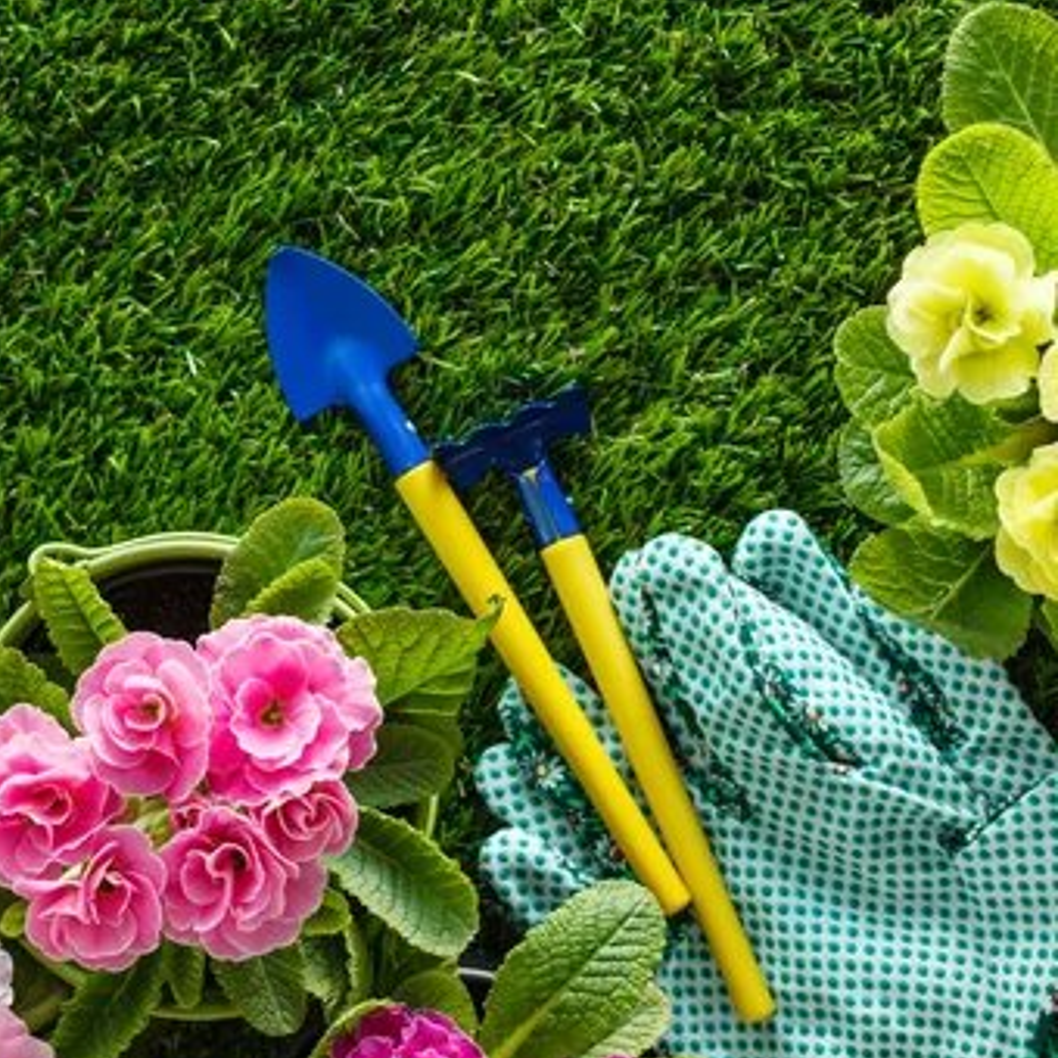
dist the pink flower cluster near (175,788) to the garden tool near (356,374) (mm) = 334
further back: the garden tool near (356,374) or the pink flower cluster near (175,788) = garden tool
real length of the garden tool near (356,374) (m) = 0.268
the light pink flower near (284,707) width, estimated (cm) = 4.5
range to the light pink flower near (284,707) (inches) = 29.8
